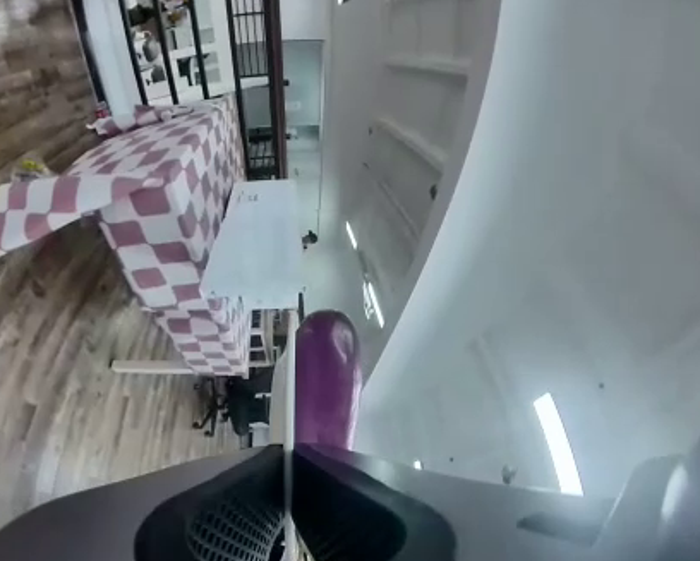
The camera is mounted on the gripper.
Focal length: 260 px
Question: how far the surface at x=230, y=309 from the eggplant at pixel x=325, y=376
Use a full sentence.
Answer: The direct distance between the surface at x=230, y=309 and the eggplant at pixel x=325, y=376 works out to 31.9 inches.

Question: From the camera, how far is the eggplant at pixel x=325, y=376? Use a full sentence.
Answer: From the lens, the eggplant at pixel x=325, y=376 is about 5.4 inches away.

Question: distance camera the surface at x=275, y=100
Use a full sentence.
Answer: The distance between the lens and the surface at x=275, y=100 is 47.6 inches.

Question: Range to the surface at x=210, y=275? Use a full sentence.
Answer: From the lens, the surface at x=210, y=275 is about 21.0 inches away.

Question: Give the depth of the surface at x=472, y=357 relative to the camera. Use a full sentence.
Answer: In this image, the depth of the surface at x=472, y=357 is roughly 134.7 inches.

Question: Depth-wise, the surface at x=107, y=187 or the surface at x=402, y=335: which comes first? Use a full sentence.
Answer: Weighing the surface at x=107, y=187 against the surface at x=402, y=335 for camera distance, the nearer is the surface at x=107, y=187.

